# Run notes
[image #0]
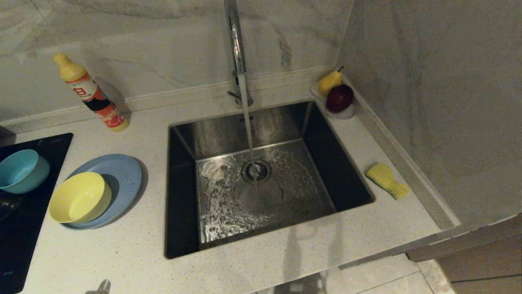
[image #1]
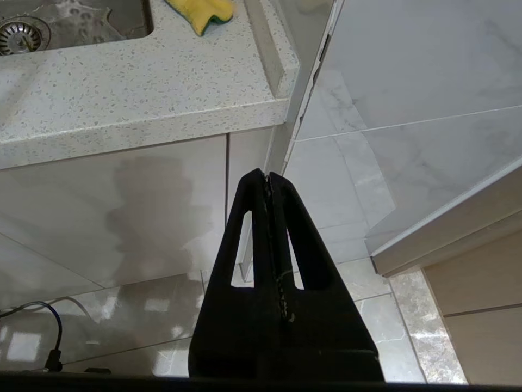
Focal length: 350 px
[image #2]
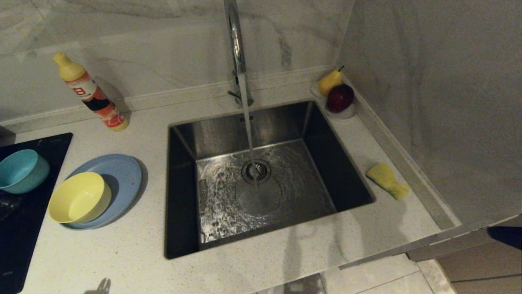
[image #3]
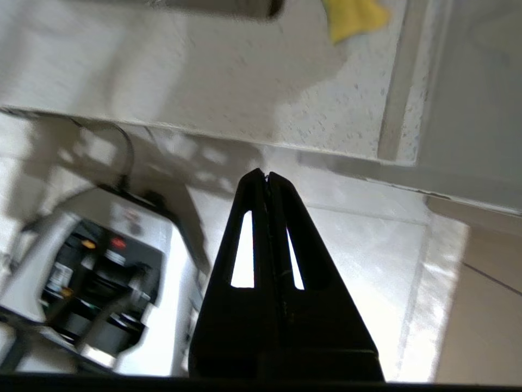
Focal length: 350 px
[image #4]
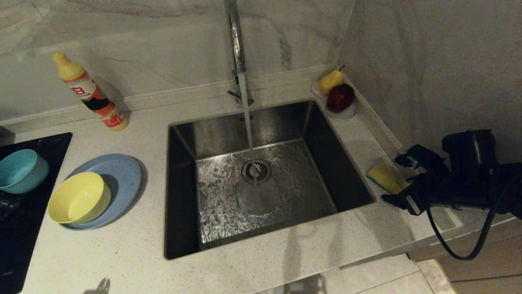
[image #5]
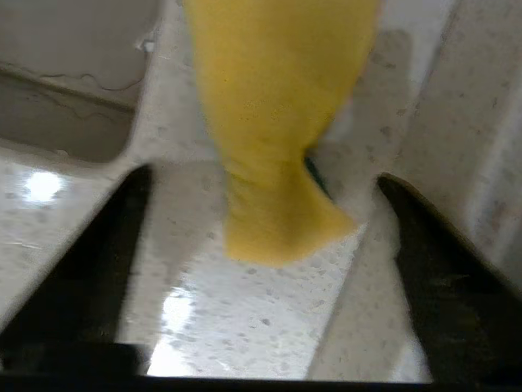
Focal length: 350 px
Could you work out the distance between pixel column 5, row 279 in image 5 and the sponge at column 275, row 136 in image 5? 12.2 centimetres
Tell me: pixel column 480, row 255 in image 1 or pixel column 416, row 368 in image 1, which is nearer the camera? pixel column 480, row 255 in image 1
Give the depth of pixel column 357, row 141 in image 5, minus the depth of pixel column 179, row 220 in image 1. -50.5 centimetres
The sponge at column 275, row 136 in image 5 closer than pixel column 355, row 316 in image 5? yes
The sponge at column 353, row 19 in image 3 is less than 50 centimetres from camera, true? yes
